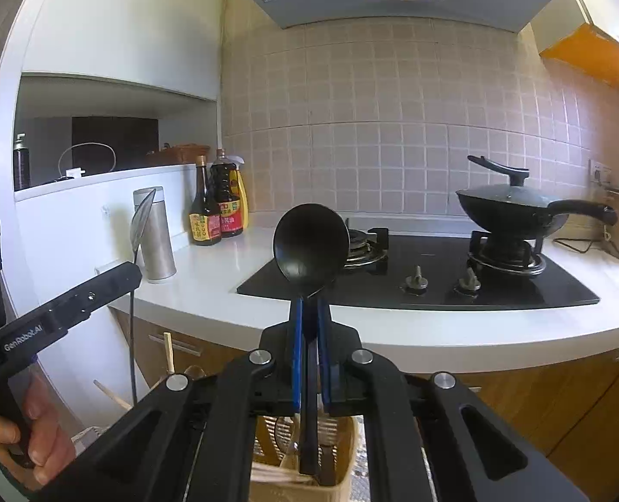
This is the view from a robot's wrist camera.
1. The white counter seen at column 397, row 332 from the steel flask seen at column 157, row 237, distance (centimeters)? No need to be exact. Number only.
47
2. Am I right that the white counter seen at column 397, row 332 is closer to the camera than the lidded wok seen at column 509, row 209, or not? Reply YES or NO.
YES
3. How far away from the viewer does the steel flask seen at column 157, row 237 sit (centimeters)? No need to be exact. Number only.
48
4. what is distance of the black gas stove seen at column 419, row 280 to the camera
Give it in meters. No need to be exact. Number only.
0.41
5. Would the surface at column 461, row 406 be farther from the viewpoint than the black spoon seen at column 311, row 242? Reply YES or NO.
NO
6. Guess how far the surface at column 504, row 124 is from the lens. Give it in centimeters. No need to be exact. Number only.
62
